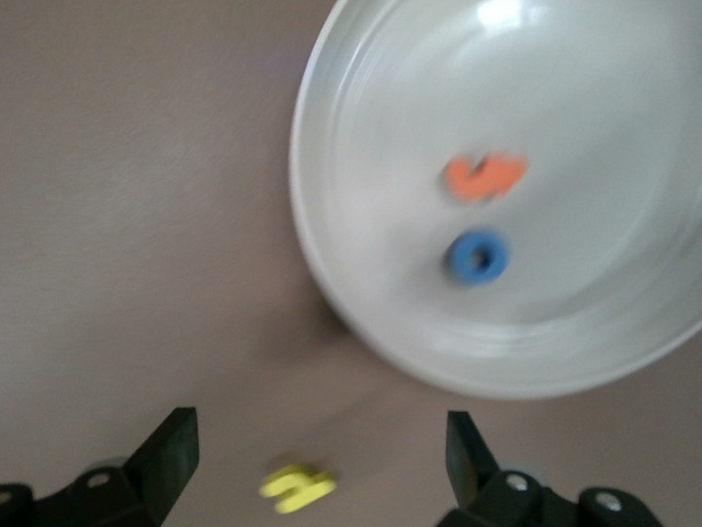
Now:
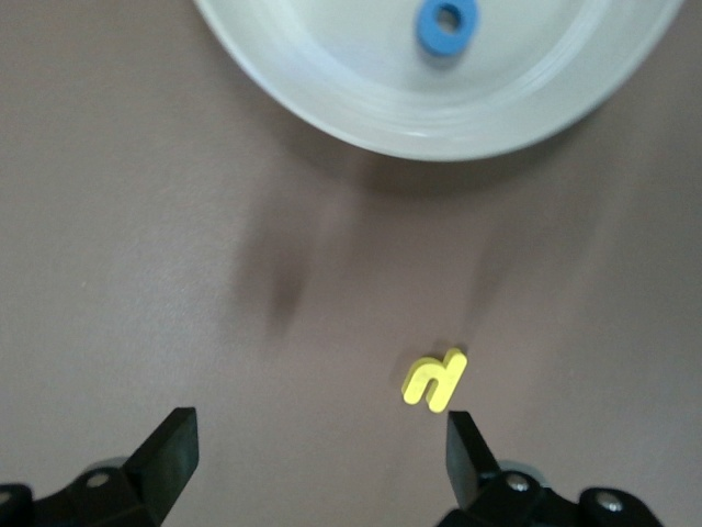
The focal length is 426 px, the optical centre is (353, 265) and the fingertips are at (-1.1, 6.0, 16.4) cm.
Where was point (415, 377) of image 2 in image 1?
[281, 479]
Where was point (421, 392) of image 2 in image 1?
[277, 493]
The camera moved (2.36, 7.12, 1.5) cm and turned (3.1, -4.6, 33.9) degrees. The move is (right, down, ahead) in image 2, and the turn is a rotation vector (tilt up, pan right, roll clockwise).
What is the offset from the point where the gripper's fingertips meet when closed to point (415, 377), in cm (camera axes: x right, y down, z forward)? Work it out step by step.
In image 1: (281, 479)
Lens distortion: small
Corrected for the turn = (281, 479) rotated by (-3.1, 4.6, -33.9) degrees = (454, 502)
Parallax in y = 502 - 377 = 125 px
Pixels from centre = 502 - 265 = 237 px
Depth = (focal length * move down - pixels from centre * move ahead) / parallax = (426 * 7.12 - 237 * 1.5) / 125 = (3033.12 - 355.5) / 125 = 2677.62 / 125 = 21.4 cm
Right of the camera = (x - centre x) * depth / focal length = (415 - 353) * 21.4 / 426 = 3.1 cm
Down from the camera = (y - centre y) * depth / focal length = (377 - 265) * 21.4 / 426 = 5.6 cm
From the fingertips = (right, down, depth) - fingertips = (3.1, 5.6, 21.4) - (-1.1, 6.0, 16.4) = (4.2, -0.4, 5.0) cm
Between the fingers? no
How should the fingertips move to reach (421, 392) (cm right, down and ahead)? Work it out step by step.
In image 1: (277, 493)
Lens distortion: small
Corrected for the turn = (277, 493) rotated by (-3.1, 4.6, -33.9) degrees = (459, 517)
Parallax in y = 517 - 392 = 125 px
Pixels from centre = 517 - 265 = 252 px
Depth = (focal length * move down - pixels from centre * move ahead) / parallax = (426 * 7.12 - 252 * 1.5) / 125 = (3033.12 - 378) / 125 = 2655.12 / 125 = 21.2 cm
Right of the camera = (x - centre x) * depth / focal length = (421 - 353) * 21.2 / 426 = 3.4 cm
Down from the camera = (y - centre y) * depth / focal length = (392 - 265) * 21.2 / 426 = 6.3 cm
From the fingertips = (right, down, depth) - fingertips = (3.4, 6.3, 21.2) - (-1.1, 6.0, 16.4) = (4.5, 0.3, 4.8) cm
Between the fingers? no
